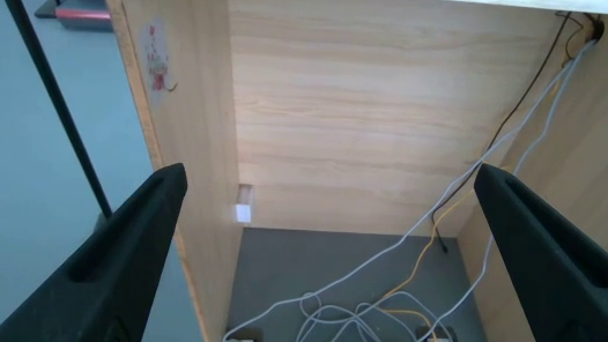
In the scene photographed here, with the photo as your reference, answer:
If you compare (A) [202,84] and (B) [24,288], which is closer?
(A) [202,84]

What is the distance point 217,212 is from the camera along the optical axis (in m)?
0.87

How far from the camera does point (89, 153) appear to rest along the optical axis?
1.52 m

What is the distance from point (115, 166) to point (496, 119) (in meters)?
1.28

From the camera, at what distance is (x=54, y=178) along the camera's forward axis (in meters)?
1.42

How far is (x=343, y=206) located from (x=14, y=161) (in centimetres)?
121.7

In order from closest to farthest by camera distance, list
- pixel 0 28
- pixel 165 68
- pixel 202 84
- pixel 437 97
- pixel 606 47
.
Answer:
pixel 165 68
pixel 202 84
pixel 606 47
pixel 437 97
pixel 0 28

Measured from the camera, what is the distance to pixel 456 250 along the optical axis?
1.34m

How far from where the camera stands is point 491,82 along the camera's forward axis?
97.6 cm

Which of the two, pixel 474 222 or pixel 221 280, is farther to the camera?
pixel 474 222

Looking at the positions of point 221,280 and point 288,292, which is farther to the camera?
point 288,292

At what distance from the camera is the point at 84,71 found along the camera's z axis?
1.75 m

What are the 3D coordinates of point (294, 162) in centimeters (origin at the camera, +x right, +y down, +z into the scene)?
(-2.8, -1.9, 114.6)

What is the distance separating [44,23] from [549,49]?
2.13 metres

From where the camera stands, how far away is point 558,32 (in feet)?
2.91

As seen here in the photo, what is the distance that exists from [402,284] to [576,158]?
61.0cm

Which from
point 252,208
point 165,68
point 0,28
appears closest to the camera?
point 165,68

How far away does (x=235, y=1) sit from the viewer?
85.1 centimetres

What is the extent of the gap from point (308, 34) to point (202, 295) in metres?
0.60

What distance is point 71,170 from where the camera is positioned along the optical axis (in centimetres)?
144.6

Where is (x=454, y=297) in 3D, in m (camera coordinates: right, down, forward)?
(0.480, 0.406, 1.223)

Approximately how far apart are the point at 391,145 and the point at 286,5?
47.1 cm

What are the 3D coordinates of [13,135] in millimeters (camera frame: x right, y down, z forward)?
(-1113, -134, 1529)
